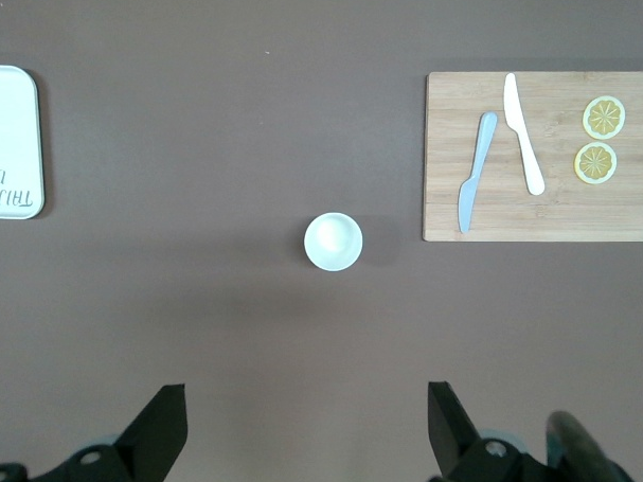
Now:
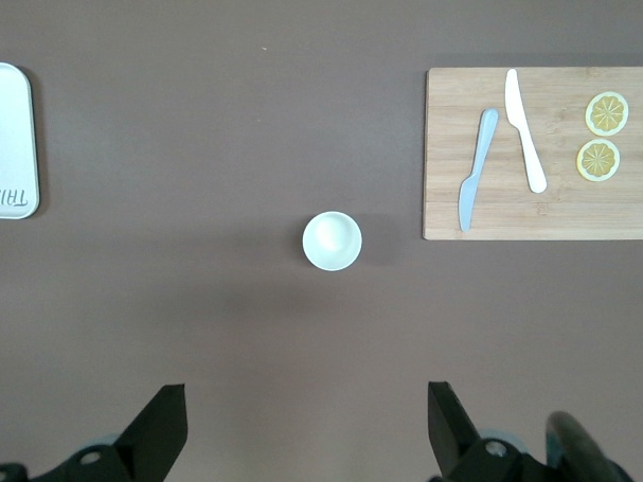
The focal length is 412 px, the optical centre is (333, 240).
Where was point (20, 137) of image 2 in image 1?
[26, 138]
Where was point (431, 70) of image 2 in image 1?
[431, 74]
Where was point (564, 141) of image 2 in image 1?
[562, 144]
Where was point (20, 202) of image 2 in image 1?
[25, 203]
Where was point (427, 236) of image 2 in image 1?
[427, 238]
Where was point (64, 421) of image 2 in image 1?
[65, 420]
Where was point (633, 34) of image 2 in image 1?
[629, 40]
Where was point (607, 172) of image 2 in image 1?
[604, 174]
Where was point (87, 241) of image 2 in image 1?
[90, 241]
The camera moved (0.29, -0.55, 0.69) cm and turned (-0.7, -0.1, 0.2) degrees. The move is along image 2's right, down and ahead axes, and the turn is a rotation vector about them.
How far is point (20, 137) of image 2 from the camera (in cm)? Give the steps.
In image 1: (26, 138)
Lens distortion: small
Corrected for the turn = (26, 138) rotated by (0.7, 0.1, -0.2) degrees = (26, 134)
Shift in x = 26 - 20 = 6 px, too small to triangulate
Estimated depth ~ 59.0 cm
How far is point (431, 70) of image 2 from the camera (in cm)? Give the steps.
In image 1: (431, 74)
Lens distortion: small
Corrected for the turn = (431, 74) rotated by (0.7, 0.1, -0.2) degrees = (432, 68)
Shift in y = 68 - 70 = -2 px, too small to triangulate
Estimated depth ~ 56.4 cm
